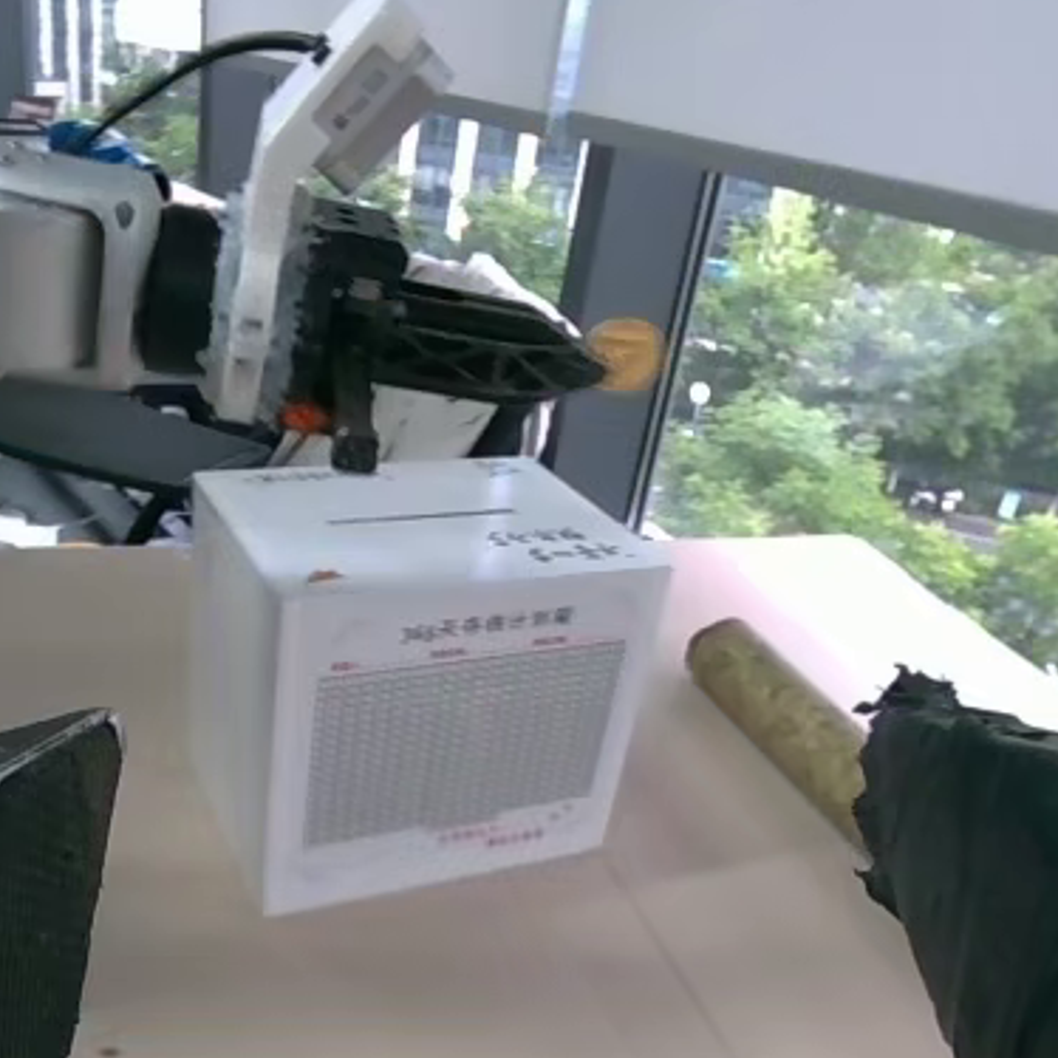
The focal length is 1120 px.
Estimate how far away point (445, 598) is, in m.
0.405
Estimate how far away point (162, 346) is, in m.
0.322
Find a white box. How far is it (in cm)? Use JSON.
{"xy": [428, 635], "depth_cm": 40.8}
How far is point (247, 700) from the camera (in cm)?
42.5
